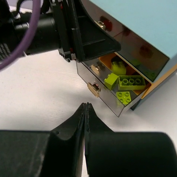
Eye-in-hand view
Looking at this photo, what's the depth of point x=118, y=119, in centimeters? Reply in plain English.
Point x=118, y=119 appears at a camera distance of 41.6 cm.
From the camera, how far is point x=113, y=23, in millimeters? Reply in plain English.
In this image, the depth of point x=113, y=23 is roughly 289 mm.
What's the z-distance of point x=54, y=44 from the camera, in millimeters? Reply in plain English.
The range from the camera to point x=54, y=44 is 217 mm.
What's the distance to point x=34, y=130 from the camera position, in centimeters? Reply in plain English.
From where the picture was taken, point x=34, y=130 is about 40.1 cm away.
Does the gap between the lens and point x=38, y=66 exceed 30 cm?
Yes.
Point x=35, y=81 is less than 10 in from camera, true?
No.
